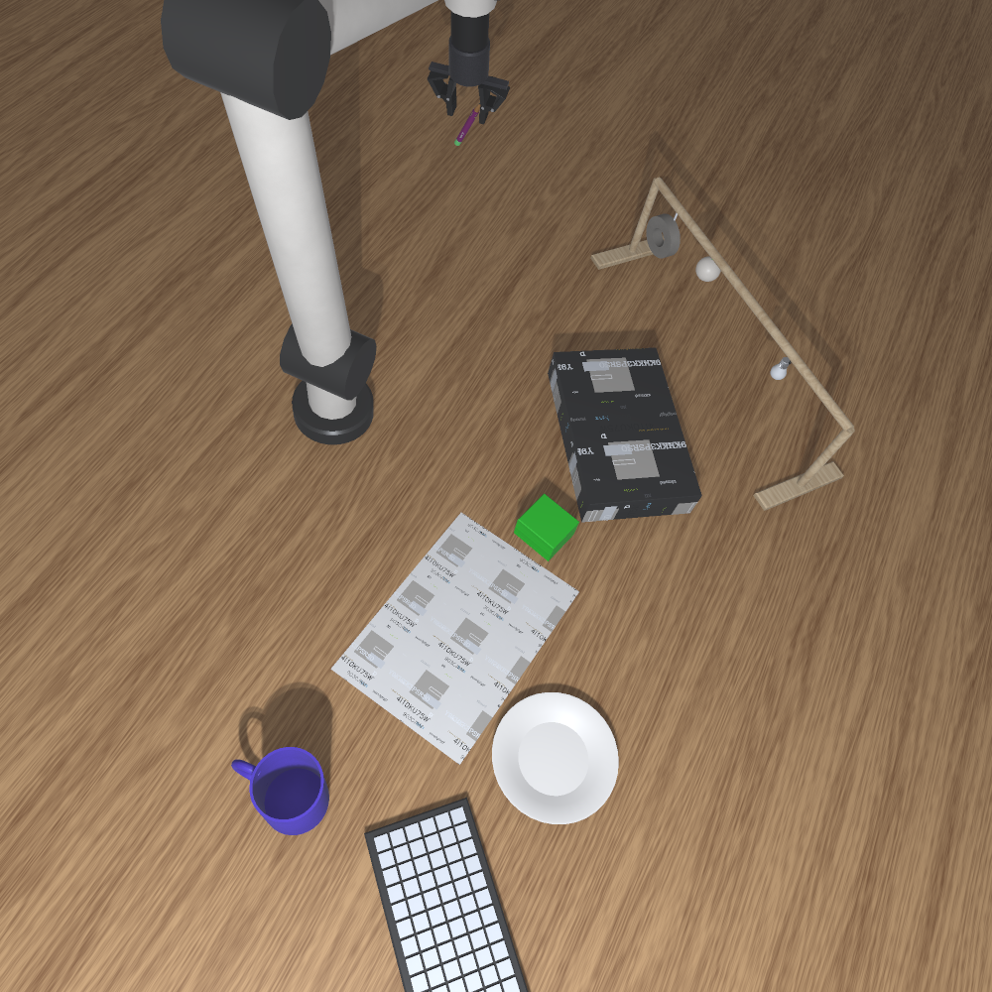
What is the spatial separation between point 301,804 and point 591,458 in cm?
61.8

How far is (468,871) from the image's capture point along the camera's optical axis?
0.962 m

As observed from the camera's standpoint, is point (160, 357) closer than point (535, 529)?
No

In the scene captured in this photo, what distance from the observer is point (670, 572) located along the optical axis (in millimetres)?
1207

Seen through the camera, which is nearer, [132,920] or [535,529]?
[132,920]

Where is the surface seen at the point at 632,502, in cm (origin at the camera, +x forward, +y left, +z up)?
(119.6, -20.0, -0.9)

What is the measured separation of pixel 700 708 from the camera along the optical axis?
111.1 cm

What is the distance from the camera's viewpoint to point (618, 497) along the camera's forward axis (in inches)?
46.95

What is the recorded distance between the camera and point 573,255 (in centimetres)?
150.3

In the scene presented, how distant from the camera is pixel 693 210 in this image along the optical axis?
160.3cm

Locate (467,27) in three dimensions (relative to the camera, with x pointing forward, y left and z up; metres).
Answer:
(1.109, 0.038, 0.638)

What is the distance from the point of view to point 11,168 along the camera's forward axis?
1.437 meters

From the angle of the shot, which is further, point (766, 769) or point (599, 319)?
point (599, 319)

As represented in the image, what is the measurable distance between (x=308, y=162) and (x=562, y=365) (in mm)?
601

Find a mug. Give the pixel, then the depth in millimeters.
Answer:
[287,790], 993 millimeters

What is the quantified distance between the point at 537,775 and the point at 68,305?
1028 millimetres

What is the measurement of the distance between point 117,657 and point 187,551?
166 mm

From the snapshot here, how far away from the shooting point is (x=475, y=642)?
1.118 meters
